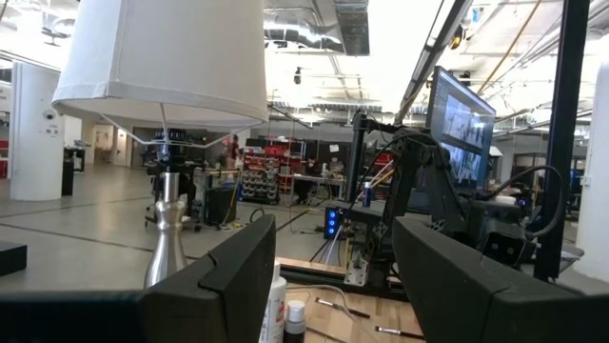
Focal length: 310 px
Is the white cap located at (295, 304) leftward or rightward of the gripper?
left
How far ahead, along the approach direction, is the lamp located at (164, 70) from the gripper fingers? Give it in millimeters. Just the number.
257
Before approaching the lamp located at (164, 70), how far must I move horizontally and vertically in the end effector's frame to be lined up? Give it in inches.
6.6 to the left; 1.9 up
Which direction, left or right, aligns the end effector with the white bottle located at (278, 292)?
left
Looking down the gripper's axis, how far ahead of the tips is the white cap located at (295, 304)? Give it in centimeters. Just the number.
29.9
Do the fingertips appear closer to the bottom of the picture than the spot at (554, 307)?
no
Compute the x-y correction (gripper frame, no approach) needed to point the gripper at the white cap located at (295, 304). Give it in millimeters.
30 to the left; 311 down
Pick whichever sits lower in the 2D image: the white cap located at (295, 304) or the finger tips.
the white cap located at (295, 304)
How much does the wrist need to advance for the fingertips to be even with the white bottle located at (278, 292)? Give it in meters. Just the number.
0.282
